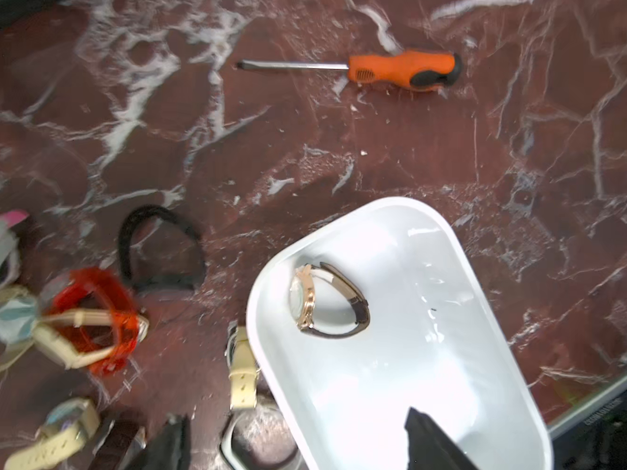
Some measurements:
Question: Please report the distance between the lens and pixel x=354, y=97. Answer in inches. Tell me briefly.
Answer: The z-distance from the camera to pixel x=354, y=97 is 11.9 inches.

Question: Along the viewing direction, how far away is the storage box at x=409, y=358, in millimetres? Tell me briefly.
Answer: The storage box at x=409, y=358 is at a depth of 287 millimetres.

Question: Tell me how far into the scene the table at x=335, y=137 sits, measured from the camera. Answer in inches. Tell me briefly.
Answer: The camera is separated from the table at x=335, y=137 by 11.7 inches.

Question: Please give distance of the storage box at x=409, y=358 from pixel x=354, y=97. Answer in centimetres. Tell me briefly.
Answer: The straight-line distance between the storage box at x=409, y=358 and pixel x=354, y=97 is 23.1 centimetres.

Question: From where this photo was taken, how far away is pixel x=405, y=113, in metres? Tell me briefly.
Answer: Looking through the camera, pixel x=405, y=113 is about 0.311 metres away.

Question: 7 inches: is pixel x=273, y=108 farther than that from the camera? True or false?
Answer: true

